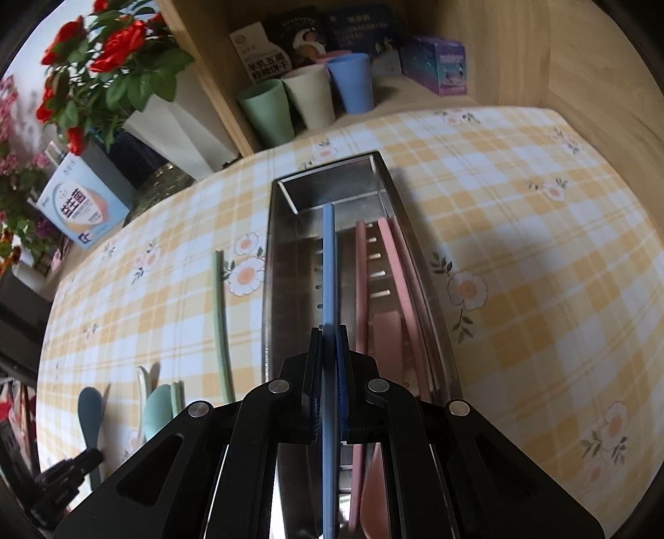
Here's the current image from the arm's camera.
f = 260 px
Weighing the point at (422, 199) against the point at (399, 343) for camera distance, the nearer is the point at (399, 343).
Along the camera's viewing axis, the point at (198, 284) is 22.8 cm out.
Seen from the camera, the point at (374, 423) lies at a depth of 6.4 cm.
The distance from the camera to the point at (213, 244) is 25.2 cm.
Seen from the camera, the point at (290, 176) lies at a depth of 20.8 cm.
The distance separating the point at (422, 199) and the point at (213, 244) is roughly 21.1 cm.
